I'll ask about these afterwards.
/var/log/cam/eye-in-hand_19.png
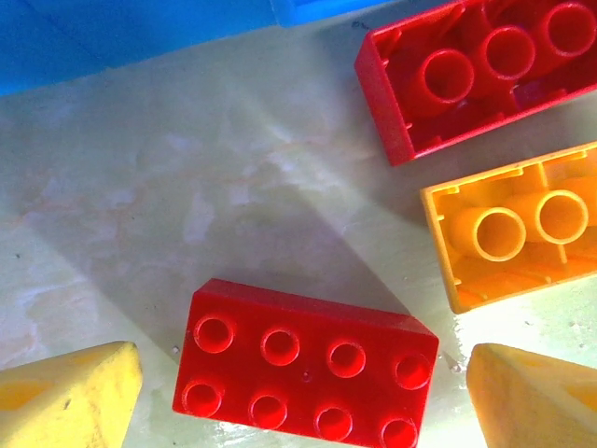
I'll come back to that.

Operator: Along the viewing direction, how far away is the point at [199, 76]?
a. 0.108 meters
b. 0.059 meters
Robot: a
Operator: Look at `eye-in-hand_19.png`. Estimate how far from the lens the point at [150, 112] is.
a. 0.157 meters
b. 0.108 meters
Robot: b
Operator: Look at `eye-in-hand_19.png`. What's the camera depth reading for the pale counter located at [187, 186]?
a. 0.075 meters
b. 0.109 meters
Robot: b
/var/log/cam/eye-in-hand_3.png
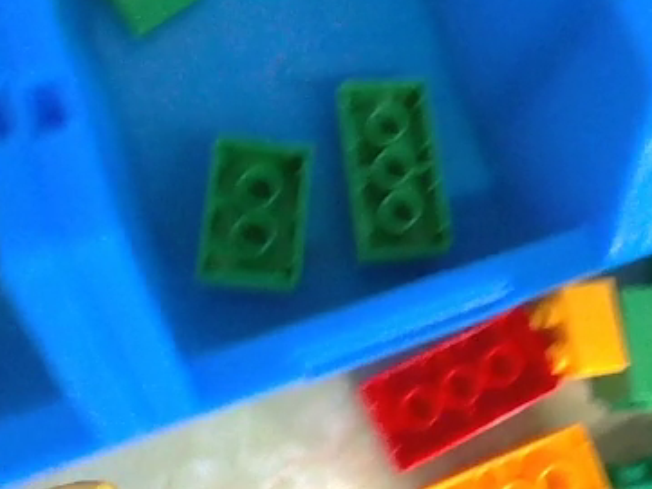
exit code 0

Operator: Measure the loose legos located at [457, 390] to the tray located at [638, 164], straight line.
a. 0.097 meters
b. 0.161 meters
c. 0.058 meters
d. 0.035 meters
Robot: a
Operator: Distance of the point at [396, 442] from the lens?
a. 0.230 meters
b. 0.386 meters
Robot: a
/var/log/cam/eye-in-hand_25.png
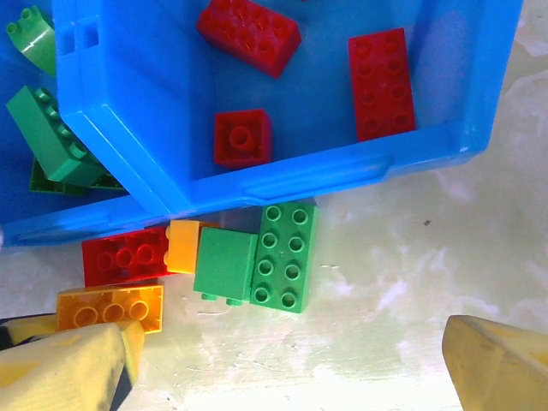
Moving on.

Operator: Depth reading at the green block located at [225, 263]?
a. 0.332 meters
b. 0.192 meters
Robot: b
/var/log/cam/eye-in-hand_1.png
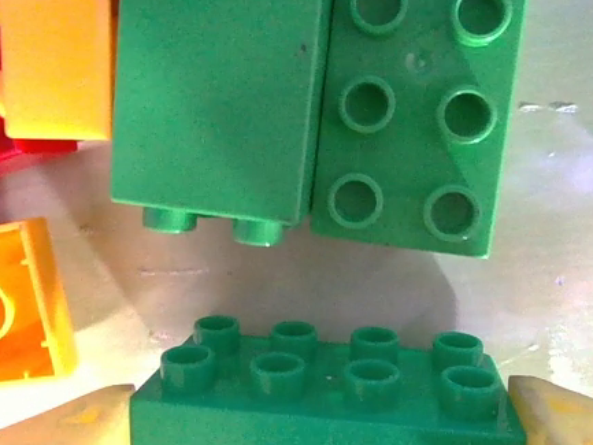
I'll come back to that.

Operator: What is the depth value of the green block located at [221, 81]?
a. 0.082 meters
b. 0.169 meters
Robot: a
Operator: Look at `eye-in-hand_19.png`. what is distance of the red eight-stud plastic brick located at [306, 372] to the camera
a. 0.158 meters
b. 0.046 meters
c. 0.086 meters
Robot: c
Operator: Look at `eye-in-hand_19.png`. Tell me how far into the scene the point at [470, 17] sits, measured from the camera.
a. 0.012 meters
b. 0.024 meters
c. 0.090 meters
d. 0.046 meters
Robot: c
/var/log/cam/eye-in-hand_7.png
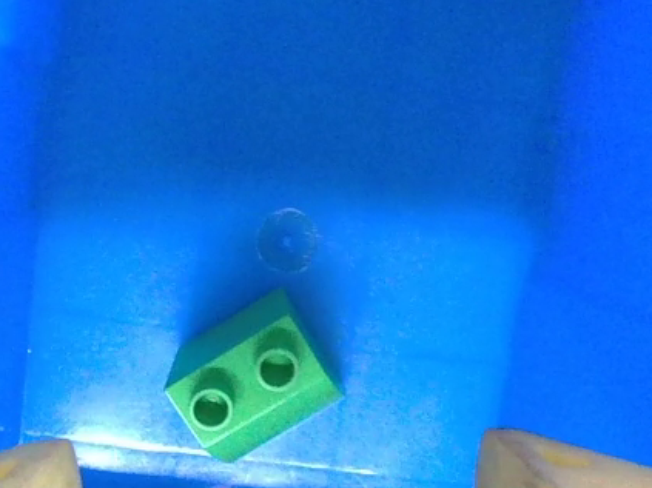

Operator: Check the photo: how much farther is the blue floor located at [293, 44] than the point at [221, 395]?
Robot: 0.024 meters.
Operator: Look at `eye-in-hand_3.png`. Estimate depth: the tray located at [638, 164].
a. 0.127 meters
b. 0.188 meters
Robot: b
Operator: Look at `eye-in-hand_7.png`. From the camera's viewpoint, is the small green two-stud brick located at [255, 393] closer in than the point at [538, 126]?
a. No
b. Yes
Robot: b
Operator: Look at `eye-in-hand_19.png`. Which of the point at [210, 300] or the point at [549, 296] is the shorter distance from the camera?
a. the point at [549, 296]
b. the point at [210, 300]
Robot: b
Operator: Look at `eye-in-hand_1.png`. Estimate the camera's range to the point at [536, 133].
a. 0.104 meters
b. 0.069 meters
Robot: a
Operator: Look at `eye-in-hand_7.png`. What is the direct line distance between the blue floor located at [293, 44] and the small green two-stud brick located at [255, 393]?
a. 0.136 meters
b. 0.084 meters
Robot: b
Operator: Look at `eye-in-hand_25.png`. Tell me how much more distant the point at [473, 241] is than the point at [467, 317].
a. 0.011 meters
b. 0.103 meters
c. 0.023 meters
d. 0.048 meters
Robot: b
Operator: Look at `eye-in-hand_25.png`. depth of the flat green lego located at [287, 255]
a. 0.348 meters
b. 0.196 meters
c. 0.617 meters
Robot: b
